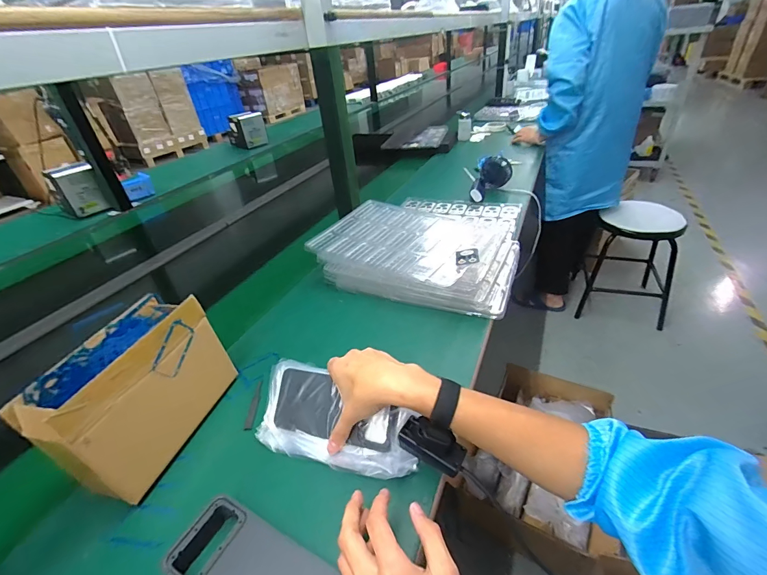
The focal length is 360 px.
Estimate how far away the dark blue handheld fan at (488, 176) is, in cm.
101.2
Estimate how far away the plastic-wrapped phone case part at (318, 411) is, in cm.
43.1
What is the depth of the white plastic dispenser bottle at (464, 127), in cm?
151.2
